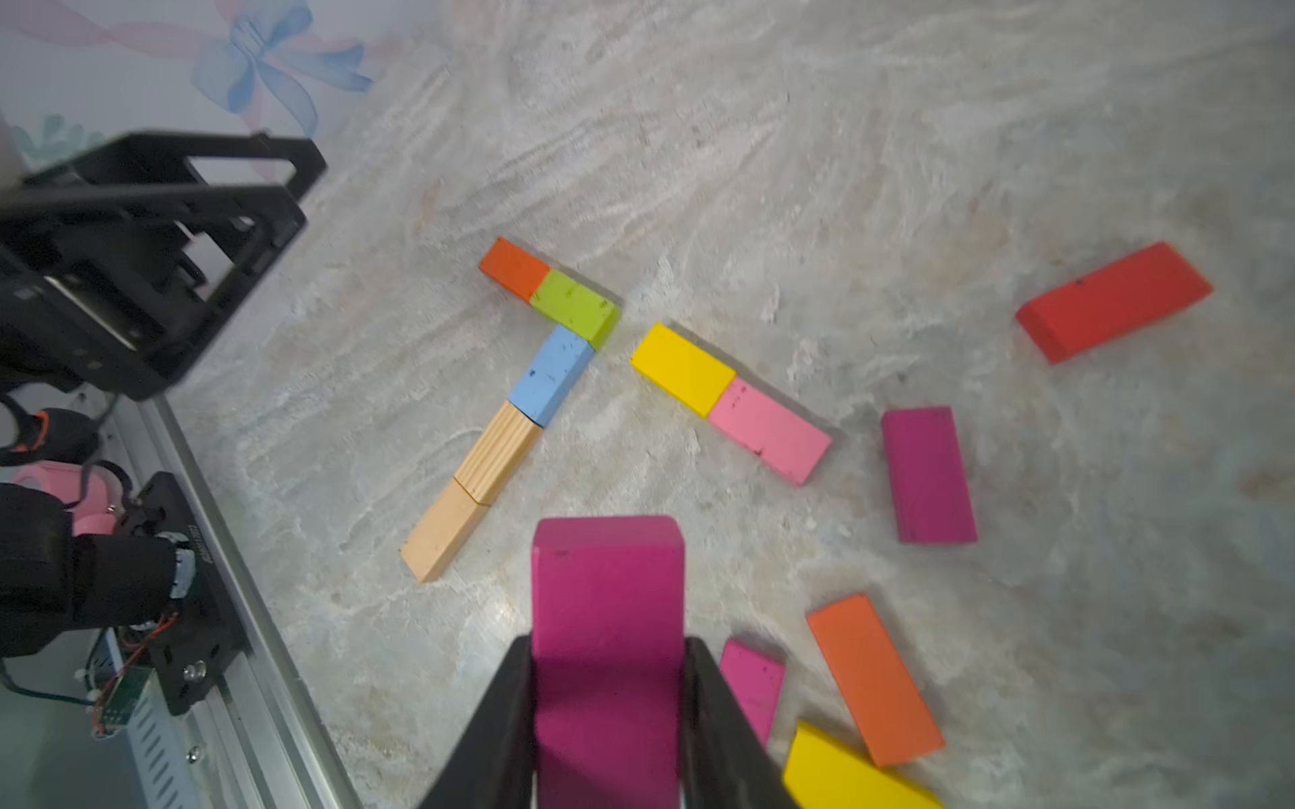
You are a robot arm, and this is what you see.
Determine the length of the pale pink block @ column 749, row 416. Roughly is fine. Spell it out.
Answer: six centimetres
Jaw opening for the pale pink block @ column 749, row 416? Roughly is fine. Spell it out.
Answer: three centimetres
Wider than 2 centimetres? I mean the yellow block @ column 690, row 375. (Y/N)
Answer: Y
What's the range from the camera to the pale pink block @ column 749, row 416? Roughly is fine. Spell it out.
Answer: twenty-five centimetres
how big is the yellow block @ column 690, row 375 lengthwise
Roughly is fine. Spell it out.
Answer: six centimetres
